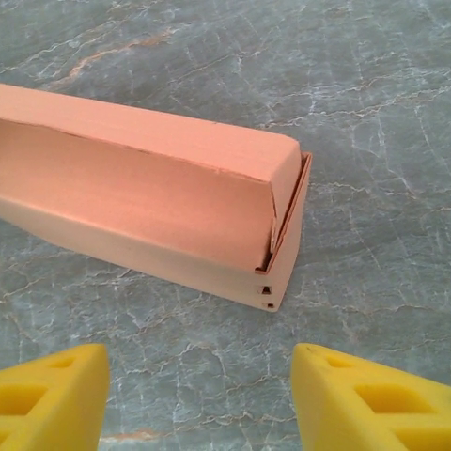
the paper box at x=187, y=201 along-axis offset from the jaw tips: 4 centimeters.
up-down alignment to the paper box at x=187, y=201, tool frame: 3 centimeters up.
